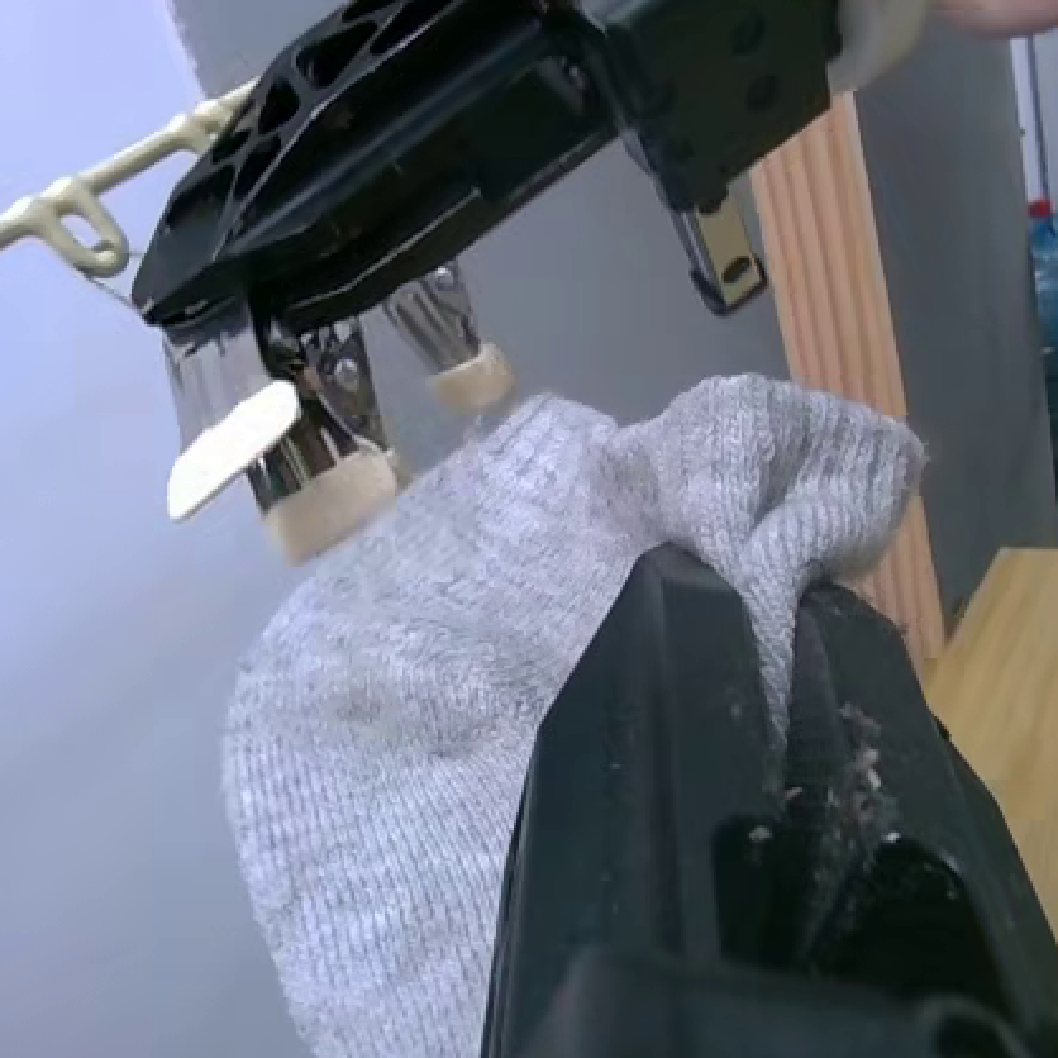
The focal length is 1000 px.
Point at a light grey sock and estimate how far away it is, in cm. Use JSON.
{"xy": [401, 682], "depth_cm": 10.6}
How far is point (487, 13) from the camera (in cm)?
12.8
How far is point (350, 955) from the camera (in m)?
0.090
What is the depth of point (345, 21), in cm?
13.6
